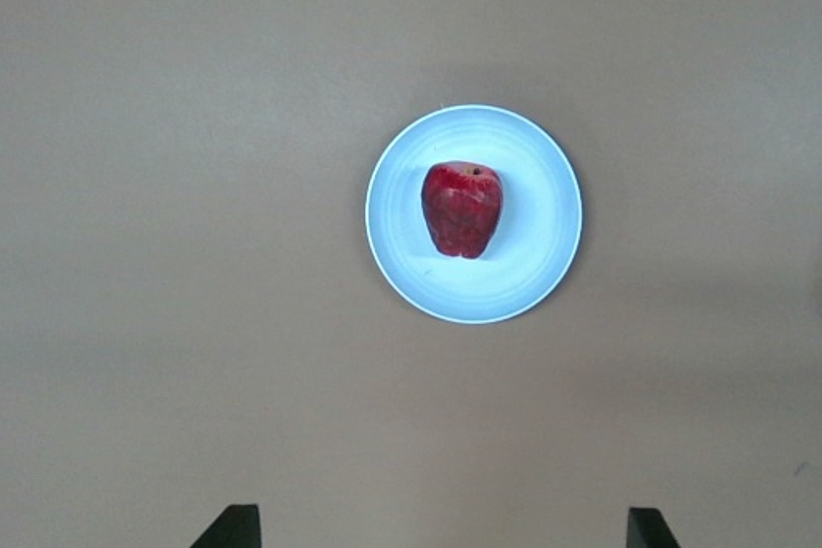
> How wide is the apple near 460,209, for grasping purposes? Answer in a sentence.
I'd say 6.5 cm.
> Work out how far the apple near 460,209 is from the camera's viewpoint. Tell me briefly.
Somewhere near 51.2 cm.
